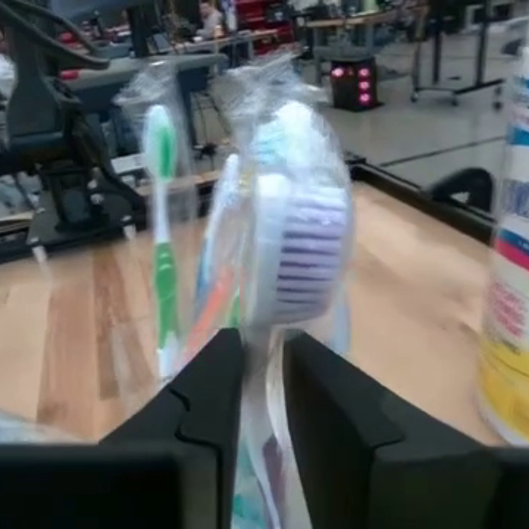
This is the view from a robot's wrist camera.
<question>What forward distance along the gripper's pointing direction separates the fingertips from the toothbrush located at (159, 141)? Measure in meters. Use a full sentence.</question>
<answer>For the fingertips to be even with the toothbrush located at (159, 141), the arm must advance 0.108 meters.</answer>
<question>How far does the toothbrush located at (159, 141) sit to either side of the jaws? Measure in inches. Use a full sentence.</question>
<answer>With respect to the gripper tips, the lateral displacement of the toothbrush located at (159, 141) is 1.3 inches to the left.</answer>
